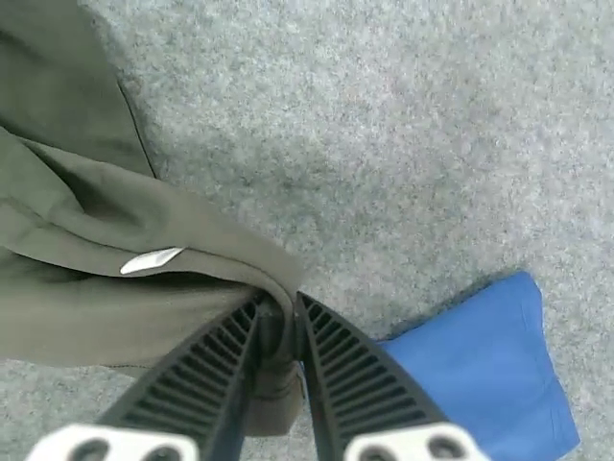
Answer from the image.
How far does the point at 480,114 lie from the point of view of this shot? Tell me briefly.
Its depth is about 29.9 centimetres.
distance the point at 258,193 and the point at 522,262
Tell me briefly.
Roughly 20.3 centimetres.
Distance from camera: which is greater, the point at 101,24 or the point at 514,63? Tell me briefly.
The point at 514,63 sits farther back.
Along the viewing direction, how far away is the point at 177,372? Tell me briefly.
The depth is 9.3 centimetres.
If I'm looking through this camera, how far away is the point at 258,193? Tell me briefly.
I'd say 26.2 centimetres.
